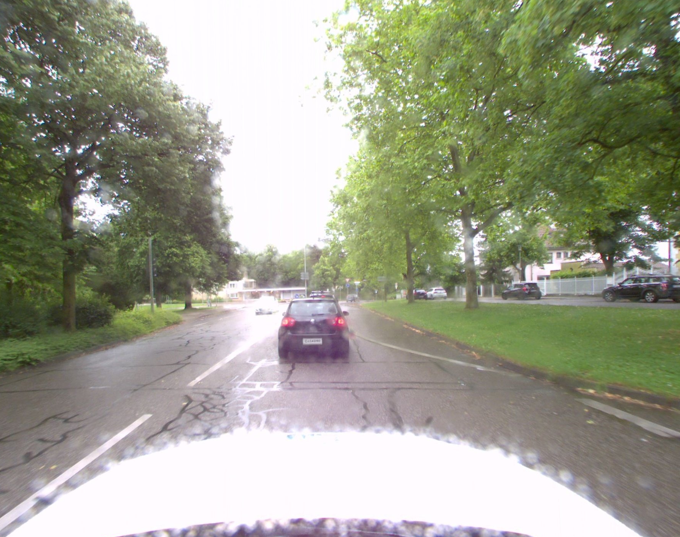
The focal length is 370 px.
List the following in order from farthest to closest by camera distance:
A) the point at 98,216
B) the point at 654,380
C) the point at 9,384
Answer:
the point at 98,216 → the point at 9,384 → the point at 654,380

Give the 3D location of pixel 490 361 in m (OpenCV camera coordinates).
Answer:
(3.31, 2.08, 8.49)

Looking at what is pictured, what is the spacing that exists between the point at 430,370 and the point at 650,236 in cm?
608

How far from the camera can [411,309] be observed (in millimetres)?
28146

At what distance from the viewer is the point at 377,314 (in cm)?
2809

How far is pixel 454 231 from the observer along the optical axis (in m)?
35.7

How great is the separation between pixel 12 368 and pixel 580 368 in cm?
1187

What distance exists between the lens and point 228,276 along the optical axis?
45.3m

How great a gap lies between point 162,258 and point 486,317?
87.5 feet

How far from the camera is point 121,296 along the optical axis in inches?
1677

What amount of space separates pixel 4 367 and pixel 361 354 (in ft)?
27.5

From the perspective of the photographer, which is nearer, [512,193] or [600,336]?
[512,193]

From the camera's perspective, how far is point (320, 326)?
27.7ft

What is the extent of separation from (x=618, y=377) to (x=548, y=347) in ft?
8.48

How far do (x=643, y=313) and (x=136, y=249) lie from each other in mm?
36550

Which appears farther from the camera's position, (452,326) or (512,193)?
(452,326)

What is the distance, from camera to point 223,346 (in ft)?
35.4

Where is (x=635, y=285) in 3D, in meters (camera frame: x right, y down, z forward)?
(16.80, 1.07, 22.83)

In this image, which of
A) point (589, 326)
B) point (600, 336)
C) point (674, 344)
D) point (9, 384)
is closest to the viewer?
point (9, 384)

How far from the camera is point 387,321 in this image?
70.3ft

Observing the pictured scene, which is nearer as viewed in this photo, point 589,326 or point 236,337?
point 589,326

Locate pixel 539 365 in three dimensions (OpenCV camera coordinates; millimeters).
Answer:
(3785, 1860, 7363)

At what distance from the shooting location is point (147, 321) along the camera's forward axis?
17.9 meters
